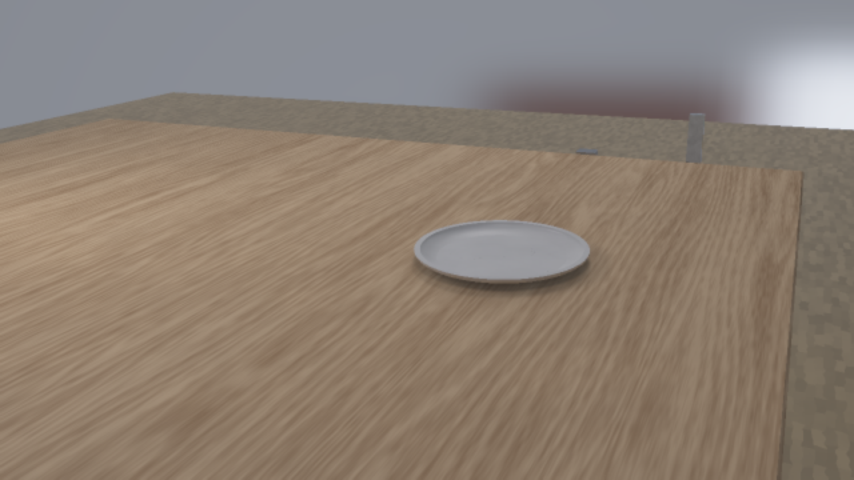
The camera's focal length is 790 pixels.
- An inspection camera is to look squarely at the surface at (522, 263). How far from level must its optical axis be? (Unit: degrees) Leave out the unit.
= 90
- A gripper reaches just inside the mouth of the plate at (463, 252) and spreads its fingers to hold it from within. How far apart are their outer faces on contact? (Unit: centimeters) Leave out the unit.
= 13.2
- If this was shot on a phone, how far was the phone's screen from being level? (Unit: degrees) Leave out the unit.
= 71
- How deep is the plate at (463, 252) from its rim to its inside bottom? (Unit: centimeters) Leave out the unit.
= 0.8
